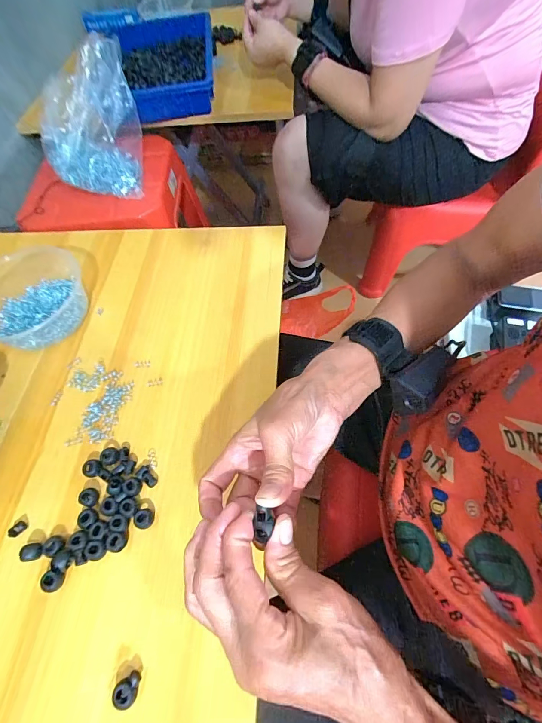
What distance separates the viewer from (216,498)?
0.247 metres

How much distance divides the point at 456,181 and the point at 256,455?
739 mm

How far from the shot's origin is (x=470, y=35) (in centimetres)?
49.0

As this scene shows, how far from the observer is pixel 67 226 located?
1.808 ft

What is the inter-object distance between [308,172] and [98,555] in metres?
0.643

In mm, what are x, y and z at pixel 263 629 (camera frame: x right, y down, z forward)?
(-4, 131, 167)

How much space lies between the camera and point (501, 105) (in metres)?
0.570

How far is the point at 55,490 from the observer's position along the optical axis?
33.1 centimetres

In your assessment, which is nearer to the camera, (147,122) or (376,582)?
(376,582)

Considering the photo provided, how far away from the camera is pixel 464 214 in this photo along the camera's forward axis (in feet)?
2.435

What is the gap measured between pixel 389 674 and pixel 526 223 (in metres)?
0.302

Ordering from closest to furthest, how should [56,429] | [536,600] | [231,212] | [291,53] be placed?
[536,600], [56,429], [291,53], [231,212]

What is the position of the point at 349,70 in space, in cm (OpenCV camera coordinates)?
(12.1, -44.8, 53.2)

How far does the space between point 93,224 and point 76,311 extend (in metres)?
0.222

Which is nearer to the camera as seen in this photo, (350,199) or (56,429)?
(56,429)

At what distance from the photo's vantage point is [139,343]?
40.5 cm

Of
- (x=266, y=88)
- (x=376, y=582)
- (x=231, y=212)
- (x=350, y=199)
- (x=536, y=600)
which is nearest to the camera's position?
(x=536, y=600)

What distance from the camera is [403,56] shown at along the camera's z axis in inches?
18.46

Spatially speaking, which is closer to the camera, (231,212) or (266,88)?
(266,88)

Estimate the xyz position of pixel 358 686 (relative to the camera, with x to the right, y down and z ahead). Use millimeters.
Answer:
(42, 158, 166)

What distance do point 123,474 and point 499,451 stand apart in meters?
0.311

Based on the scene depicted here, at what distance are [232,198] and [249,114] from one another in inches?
13.55

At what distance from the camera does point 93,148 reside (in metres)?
0.561
